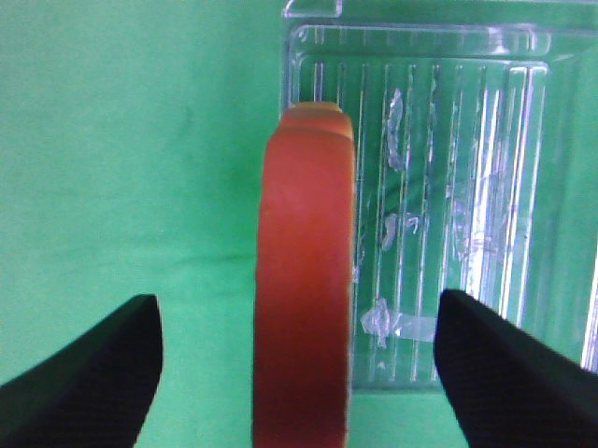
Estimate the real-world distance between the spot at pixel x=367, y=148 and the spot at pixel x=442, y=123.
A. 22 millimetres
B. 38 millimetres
B
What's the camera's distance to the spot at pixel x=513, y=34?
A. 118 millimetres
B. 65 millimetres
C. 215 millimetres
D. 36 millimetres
C
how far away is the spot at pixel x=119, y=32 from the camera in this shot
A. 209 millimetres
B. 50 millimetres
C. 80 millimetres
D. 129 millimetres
A
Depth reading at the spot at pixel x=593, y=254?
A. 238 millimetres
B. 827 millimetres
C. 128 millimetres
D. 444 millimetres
A
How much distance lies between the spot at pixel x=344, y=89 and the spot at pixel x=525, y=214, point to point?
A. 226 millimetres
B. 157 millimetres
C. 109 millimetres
C
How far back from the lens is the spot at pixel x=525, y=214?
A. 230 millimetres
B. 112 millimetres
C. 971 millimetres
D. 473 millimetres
A
